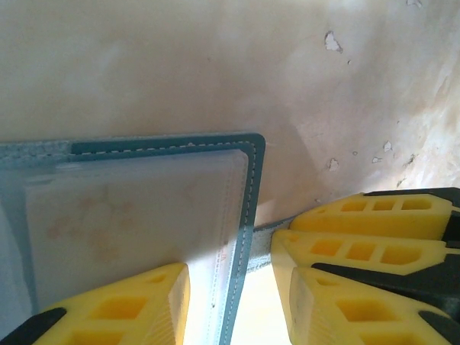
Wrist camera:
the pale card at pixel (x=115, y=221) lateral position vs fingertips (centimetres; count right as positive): -3
